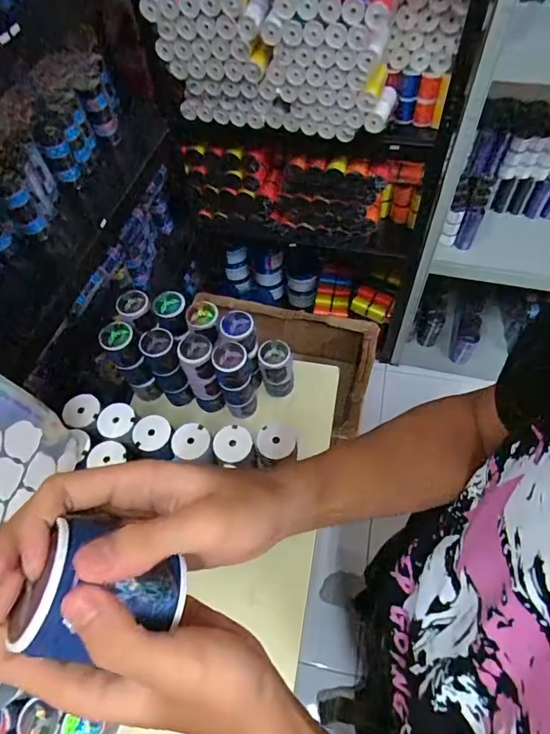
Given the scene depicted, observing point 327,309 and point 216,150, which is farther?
point 327,309

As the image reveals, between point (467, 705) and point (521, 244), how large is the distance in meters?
1.341

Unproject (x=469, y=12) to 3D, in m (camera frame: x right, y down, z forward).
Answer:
(0.358, -0.651, 0.833)

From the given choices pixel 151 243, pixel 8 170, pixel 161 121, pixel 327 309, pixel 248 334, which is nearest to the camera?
pixel 248 334

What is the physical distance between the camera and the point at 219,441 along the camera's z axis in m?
0.636

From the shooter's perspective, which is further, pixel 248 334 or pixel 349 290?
pixel 349 290

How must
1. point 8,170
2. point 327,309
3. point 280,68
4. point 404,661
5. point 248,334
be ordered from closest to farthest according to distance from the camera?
point 404,661 → point 248,334 → point 8,170 → point 280,68 → point 327,309

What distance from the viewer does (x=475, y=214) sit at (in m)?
1.234

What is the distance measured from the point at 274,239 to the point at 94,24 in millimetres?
669

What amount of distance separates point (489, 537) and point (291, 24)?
0.966m

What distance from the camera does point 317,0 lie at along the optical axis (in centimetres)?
82.8

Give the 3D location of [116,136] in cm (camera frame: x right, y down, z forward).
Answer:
(-39.4, -57.4, 112.7)

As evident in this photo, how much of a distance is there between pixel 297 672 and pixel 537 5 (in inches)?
64.48

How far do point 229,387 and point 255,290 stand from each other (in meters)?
1.098

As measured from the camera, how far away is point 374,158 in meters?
1.088

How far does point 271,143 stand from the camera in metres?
1.140

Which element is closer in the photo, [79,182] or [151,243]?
[79,182]

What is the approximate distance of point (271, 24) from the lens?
882mm

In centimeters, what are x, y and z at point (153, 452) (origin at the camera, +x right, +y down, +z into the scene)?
(-17.2, 12.1, 64.1)

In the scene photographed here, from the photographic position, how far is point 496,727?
0.879 ft

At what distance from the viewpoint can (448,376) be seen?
1.723m

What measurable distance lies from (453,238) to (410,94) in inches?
16.52

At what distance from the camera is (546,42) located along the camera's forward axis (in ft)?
2.923
